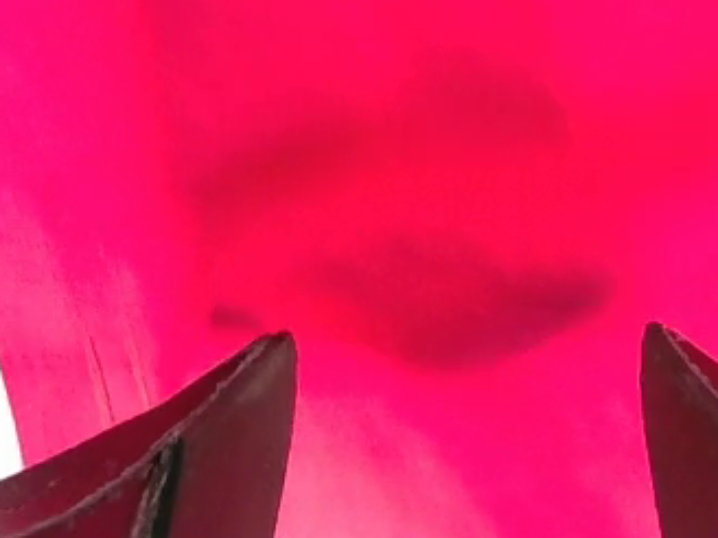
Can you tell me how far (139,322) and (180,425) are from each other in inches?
2.60

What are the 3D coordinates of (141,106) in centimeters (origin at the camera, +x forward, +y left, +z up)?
(15.0, 3.6, 2.8)

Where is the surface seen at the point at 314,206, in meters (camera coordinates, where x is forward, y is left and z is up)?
(0.154, 0.008, 0.011)

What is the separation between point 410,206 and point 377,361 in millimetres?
34

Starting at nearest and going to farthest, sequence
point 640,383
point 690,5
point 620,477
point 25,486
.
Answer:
point 25,486, point 690,5, point 640,383, point 620,477

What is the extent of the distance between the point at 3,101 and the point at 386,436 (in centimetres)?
9.3

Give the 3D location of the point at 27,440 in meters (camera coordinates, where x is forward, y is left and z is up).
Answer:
(0.185, 0.067, -0.035)

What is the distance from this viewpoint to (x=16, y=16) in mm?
145

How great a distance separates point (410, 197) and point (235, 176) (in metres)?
0.031

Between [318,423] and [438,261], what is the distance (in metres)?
0.044

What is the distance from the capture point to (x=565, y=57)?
0.453ft

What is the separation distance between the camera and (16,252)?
0.163m

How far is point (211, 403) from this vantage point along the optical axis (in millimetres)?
110

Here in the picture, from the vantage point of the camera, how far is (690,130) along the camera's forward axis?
0.141 m

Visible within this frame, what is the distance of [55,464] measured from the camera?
93 mm

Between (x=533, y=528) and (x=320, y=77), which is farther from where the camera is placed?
(x=533, y=528)

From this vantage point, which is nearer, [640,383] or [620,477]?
[640,383]

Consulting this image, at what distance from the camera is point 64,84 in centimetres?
14.9

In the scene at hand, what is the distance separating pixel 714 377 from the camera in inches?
4.45

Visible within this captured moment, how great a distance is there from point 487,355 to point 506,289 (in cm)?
1.7

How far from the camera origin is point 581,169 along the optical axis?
0.146 metres

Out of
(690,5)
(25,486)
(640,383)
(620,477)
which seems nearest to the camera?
(25,486)
